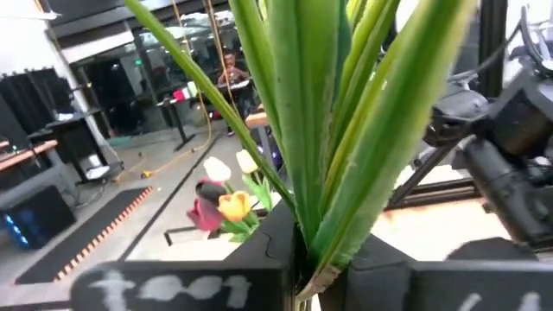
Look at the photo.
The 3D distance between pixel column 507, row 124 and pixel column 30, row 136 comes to 13.8ft.
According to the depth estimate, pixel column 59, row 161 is 10.3ft from the camera.
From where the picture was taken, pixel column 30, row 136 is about 10.3ft away.
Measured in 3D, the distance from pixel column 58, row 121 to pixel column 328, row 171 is 13.9ft.
